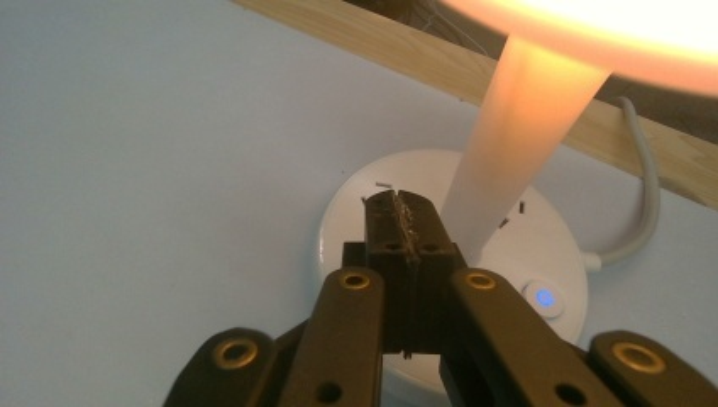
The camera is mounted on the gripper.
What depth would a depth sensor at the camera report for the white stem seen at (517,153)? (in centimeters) 10 centimeters or so.
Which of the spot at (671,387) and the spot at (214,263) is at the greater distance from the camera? The spot at (214,263) is more distant.
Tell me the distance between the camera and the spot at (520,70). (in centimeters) The spot at (520,70) sits about 8 centimeters away.
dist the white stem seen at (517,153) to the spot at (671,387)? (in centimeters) Somewhere around 6 centimeters.
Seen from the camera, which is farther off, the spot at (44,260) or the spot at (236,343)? The farther one is the spot at (44,260).
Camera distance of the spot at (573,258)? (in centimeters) I'd say 16 centimeters.
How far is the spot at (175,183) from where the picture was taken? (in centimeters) Approximately 20 centimeters.
